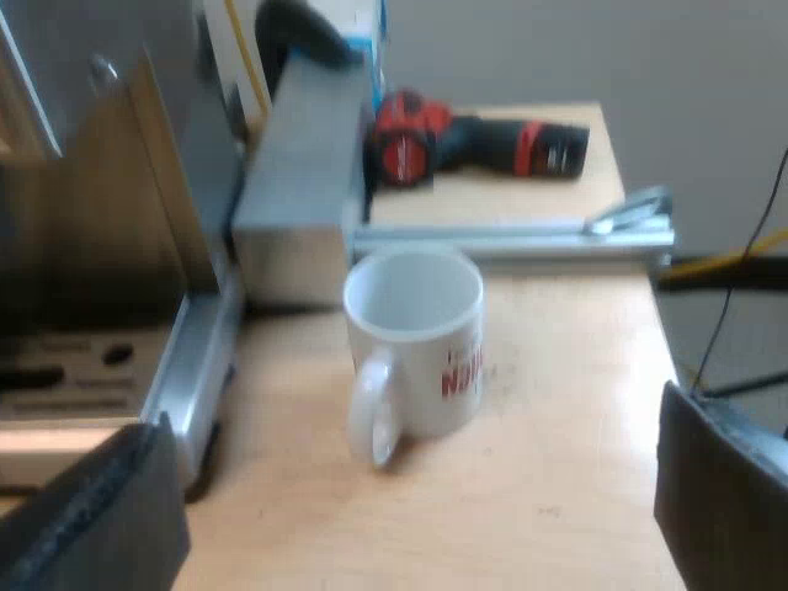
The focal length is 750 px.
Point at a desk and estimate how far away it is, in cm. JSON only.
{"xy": [553, 493], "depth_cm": 43.3}
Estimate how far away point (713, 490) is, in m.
0.096
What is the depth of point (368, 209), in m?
0.645
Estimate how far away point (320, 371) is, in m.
0.515
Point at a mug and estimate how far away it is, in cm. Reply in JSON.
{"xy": [414, 345], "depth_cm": 40.5}
